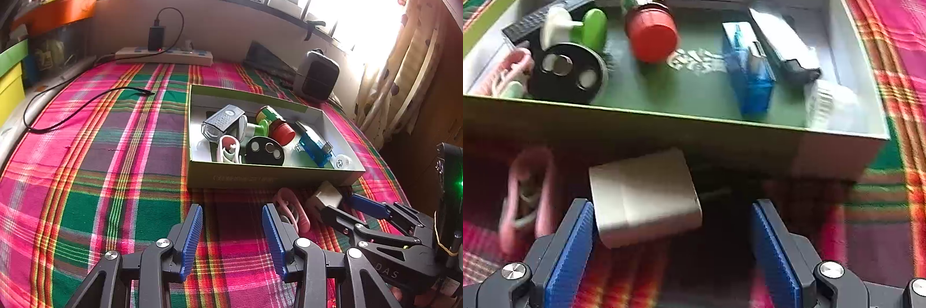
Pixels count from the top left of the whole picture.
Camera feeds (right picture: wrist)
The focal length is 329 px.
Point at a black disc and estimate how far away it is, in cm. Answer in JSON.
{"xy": [567, 75], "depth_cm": 16.8}
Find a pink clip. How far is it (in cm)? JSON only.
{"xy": [526, 198], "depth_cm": 13.0}
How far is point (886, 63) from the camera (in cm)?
18.7
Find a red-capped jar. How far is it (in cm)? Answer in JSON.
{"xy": [652, 21], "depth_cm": 17.4}
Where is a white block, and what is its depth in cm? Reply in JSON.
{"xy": [644, 203], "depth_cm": 11.7}
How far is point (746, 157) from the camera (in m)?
0.133
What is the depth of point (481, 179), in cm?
15.2
